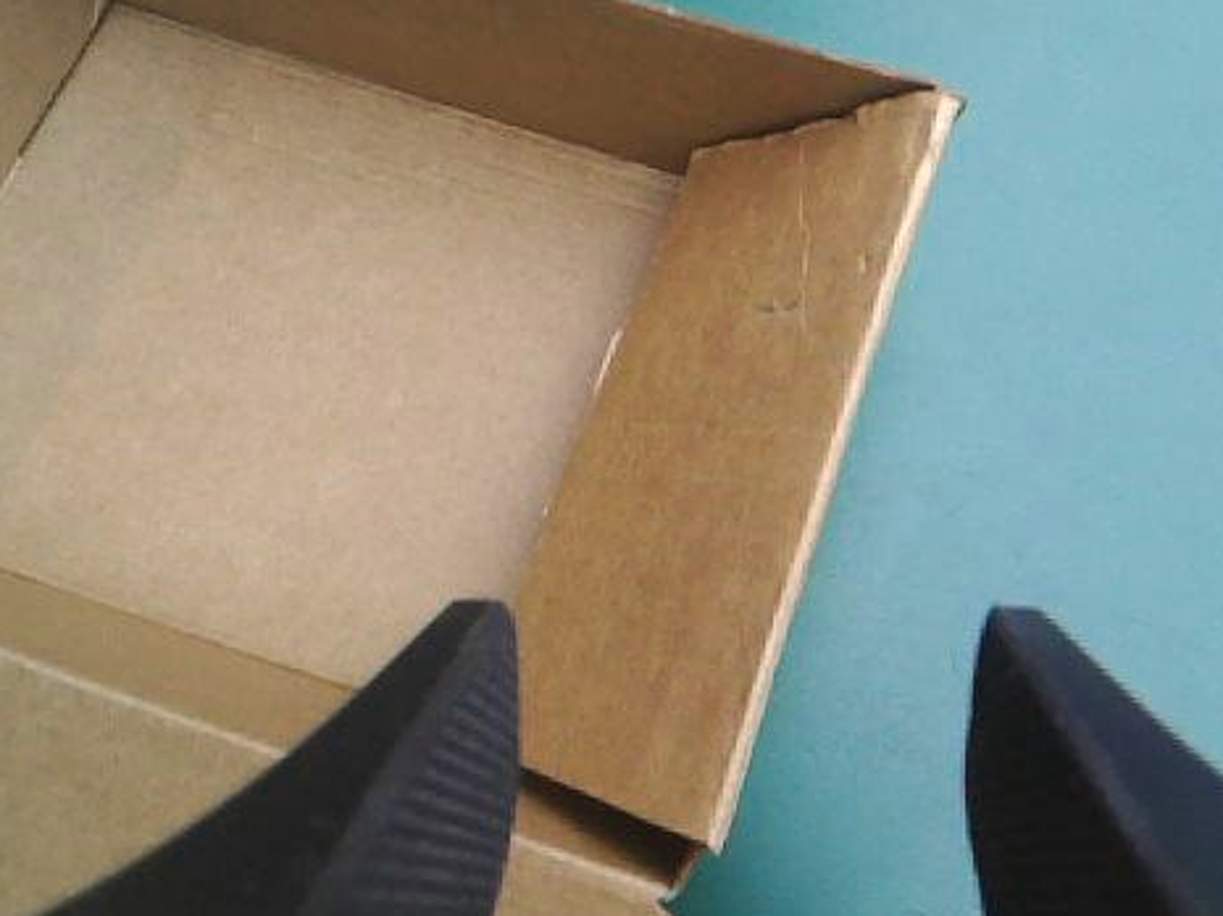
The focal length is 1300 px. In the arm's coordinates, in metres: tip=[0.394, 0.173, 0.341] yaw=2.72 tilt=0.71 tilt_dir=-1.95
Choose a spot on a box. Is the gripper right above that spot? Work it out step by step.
Box: pixel (359, 272)
Going straight down, the gripper lands at: (754, 760)
Error right in the image ≈ -0.124 m
Error up in the image ≈ 0.145 m
Image right, in the arm's axes = (cos(yaw), sin(yaw)) = (cos(2.72), sin(2.72)) = (-0.912, 0.409)
Image up, in the arm's axes = (-sin(yaw), cos(yaw)) = (-0.409, -0.912)
Move = error right × image right + error up × image up = -0.124 × (-0.912, 0.409) + 0.145 × (-0.409, -0.912) = (0.054, -0.183) m
Goal = tip + move = (0.394, 0.173) + (0.054, -0.183) = (0.448, -0.010) m
Distance to move = √(0.054² + (-0.183)²) = 0.191 m
Lined up (within 0.02 m)? 0.191 ≥ 0.02, so no
